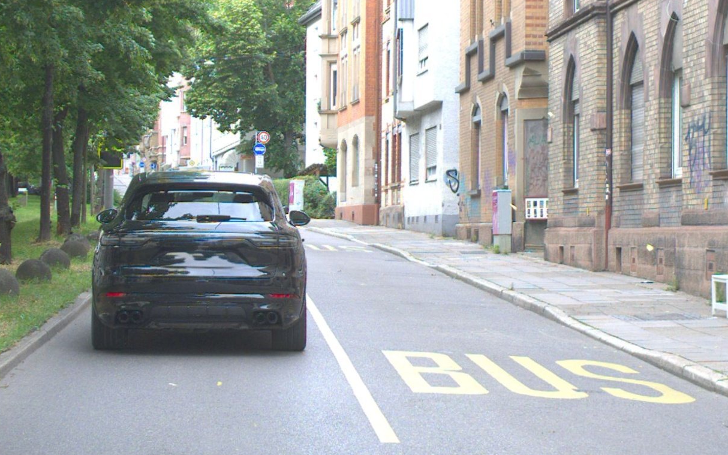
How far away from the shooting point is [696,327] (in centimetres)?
2319

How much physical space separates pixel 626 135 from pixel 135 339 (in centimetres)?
1900

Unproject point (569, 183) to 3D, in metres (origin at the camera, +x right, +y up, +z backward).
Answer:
(4.08, 0.86, -40.87)

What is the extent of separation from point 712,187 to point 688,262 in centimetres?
258

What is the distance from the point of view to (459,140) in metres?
57.9

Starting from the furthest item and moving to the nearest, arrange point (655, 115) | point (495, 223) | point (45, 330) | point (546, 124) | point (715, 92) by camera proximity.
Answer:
point (495, 223) > point (546, 124) > point (655, 115) > point (715, 92) > point (45, 330)

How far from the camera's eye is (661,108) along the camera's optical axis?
34.3 m

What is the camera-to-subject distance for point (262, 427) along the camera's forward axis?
13.2 meters

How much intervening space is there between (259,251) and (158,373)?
151cm

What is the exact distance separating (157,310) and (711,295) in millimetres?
12445

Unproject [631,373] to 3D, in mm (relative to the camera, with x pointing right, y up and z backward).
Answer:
(2376, -1293, -18358)

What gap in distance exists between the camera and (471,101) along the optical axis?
57.7m

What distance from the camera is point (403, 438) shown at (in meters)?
12.7

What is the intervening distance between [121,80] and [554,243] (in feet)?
36.9

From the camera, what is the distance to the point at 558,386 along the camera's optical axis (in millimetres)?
16751

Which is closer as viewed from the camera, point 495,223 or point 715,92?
point 715,92

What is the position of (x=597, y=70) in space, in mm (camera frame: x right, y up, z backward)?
(4295, 2872, -37871)

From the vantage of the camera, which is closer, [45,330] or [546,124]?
[45,330]

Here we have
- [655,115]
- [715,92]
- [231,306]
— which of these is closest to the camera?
[231,306]

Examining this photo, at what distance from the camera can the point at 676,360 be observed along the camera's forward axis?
62.7ft

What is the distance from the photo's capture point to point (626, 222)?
35957 mm

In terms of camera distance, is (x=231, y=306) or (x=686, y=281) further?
(x=686, y=281)

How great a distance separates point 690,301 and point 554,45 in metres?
18.0
